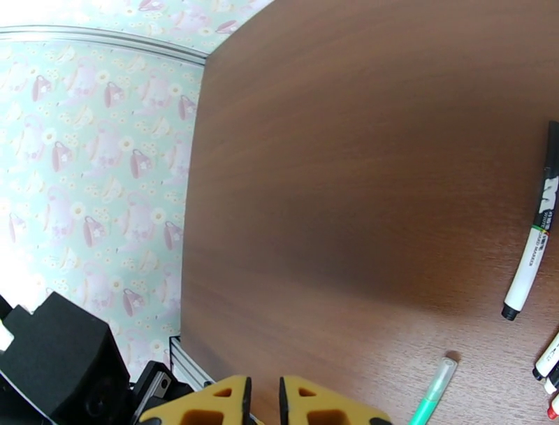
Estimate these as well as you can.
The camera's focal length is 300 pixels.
For this photo, is the point at (75, 295) or the point at (343, 78) closer to the camera?
point at (343, 78)
is the point at (47, 364) further away than 25 mm from cam
Write 1 for yes and 0 for no.
1
When you look at this photo, can you tell me which of the two, the point at (151, 131) or the point at (255, 327), is positioned farther away from the camera that took it?
point at (151, 131)
Is the point at (413, 377) set back farther from the camera than the point at (61, 79)? Write 1 for yes and 0 for no.
0
